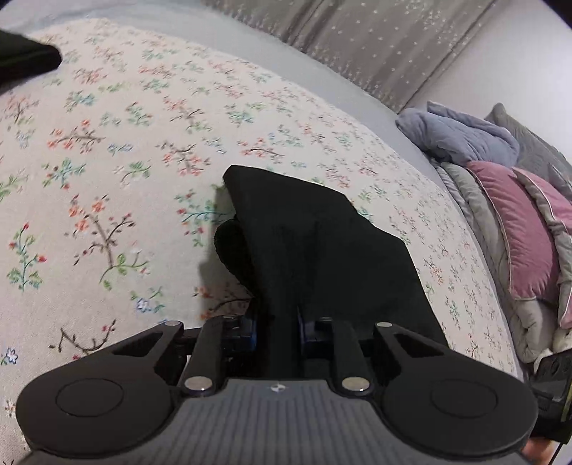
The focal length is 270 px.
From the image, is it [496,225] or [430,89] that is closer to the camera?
[496,225]

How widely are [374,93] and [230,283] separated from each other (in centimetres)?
240.7

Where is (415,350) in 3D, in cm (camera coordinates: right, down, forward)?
(4.7, 3.6, 7.8)

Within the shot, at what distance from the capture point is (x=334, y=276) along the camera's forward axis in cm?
20.2

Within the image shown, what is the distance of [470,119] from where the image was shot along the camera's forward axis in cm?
103.1

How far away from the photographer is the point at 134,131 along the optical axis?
214 millimetres

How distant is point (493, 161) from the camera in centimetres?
87.7

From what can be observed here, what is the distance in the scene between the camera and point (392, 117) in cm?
108.9

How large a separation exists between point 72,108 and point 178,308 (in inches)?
9.35

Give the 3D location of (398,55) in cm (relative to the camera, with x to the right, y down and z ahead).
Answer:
(100.3, -159.0, 166.4)

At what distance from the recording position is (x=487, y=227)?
0.617 m

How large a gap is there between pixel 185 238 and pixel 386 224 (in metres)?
0.265

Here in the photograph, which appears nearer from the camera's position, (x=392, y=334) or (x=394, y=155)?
(x=392, y=334)

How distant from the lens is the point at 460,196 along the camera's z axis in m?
0.748

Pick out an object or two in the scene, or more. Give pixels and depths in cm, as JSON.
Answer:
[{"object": "floral bedspread", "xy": [107, 161], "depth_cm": 18.2}, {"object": "blue blanket", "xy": [458, 140], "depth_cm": 81.5}, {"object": "folded black pants", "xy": [318, 247], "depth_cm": 21.0}]

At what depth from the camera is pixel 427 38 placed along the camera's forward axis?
1.469 meters

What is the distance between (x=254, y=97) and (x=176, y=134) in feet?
0.622

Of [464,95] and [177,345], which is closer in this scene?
[177,345]
